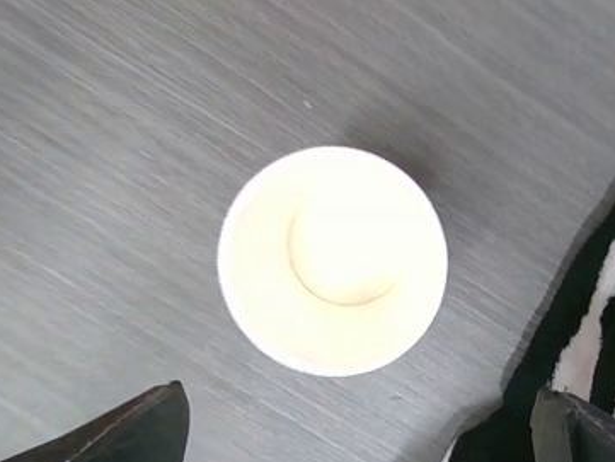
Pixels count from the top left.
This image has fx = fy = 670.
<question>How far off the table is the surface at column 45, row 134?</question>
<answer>~0.0 cm.</answer>
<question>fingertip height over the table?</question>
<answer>~21.7 cm.</answer>
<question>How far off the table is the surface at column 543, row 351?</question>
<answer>~1.8 cm.</answer>
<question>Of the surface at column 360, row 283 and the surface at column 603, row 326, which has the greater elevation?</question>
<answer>The surface at column 603, row 326.</answer>
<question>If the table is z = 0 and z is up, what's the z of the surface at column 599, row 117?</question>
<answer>~0.0 cm.</answer>
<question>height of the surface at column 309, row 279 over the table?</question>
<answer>~1.6 cm.</answer>
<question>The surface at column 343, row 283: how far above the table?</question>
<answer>~1.6 cm.</answer>
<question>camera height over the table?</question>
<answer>~36.0 cm.</answer>
